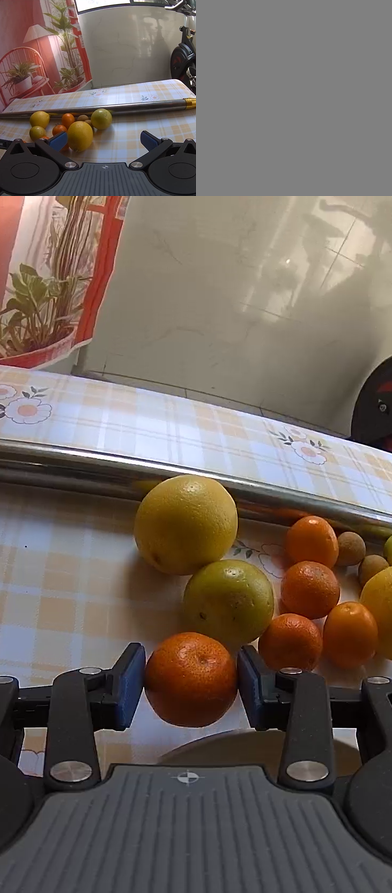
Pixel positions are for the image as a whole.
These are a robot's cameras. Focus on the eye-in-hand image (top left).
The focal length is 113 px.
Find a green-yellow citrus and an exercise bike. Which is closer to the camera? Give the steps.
Green-yellow citrus: at (101, 119), depth ~ 23.9 cm
Exercise bike: at (184, 60), depth ~ 70.7 cm
Depths: 23.9 < 70.7
Answer: green-yellow citrus
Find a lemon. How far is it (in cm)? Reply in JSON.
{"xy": [79, 136], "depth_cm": 19.9}
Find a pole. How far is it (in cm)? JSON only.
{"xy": [124, 106], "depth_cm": 27.2}
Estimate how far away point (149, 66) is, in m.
1.24
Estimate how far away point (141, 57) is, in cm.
119.1
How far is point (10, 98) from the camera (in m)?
0.61
